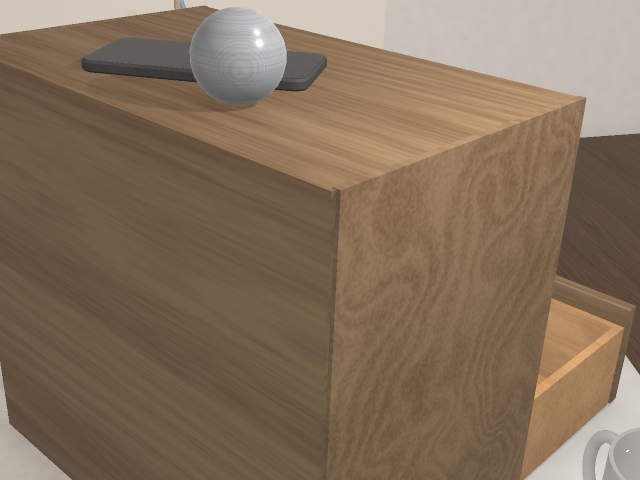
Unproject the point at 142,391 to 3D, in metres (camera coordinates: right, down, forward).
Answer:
(-0.122, 0.104, 0.589)

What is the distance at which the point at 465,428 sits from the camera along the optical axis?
590 mm

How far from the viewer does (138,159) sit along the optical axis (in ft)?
1.664

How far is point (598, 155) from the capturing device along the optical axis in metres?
3.745

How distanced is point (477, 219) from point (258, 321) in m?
0.143

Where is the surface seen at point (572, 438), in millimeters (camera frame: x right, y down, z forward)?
(235, 184, 796)

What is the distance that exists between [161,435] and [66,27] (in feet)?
1.112

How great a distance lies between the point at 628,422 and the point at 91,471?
0.497 m

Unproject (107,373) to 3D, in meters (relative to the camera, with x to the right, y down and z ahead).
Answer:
(-0.153, 0.096, 0.618)

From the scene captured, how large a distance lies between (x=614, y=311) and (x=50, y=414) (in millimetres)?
513

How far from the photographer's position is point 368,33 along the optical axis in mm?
1609

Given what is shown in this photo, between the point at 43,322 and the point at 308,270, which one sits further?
the point at 43,322

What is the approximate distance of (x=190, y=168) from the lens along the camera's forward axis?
47.4cm

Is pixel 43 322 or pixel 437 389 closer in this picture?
pixel 437 389

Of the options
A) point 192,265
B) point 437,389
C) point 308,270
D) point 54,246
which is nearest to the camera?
point 308,270

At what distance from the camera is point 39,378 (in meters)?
0.707

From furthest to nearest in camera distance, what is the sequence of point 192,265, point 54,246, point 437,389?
1. point 54,246
2. point 437,389
3. point 192,265

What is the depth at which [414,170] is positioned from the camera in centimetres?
44.1

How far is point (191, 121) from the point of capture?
1.601 feet

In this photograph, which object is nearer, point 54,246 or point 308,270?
point 308,270

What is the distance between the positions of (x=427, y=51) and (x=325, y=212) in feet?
10.716

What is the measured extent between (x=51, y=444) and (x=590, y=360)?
47.5 cm

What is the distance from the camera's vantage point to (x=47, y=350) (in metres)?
0.679
